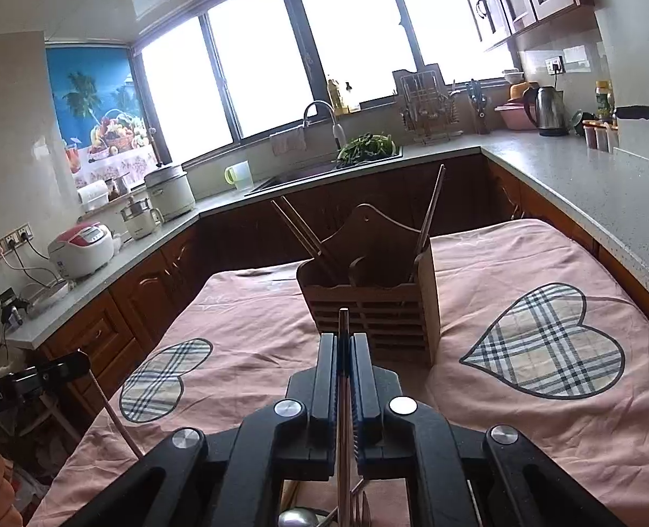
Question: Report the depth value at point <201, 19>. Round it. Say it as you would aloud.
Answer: One hundred eighty-three centimetres

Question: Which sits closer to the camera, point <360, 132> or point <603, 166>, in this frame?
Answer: Point <603, 166>

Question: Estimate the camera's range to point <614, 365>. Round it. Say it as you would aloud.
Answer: Twenty-four centimetres

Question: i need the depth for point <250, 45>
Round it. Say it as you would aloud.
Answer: One hundred ninety-one centimetres

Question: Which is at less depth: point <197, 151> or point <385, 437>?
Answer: Point <385, 437>

